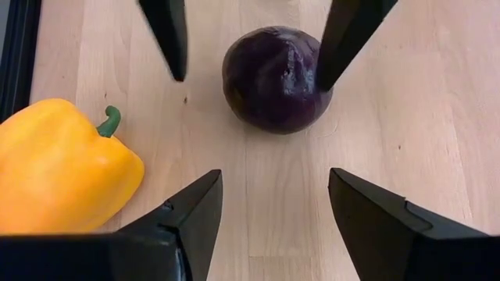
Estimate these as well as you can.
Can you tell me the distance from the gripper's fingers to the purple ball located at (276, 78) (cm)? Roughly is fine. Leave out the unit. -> 6
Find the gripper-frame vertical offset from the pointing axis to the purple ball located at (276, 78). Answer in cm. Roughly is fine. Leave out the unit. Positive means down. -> -4
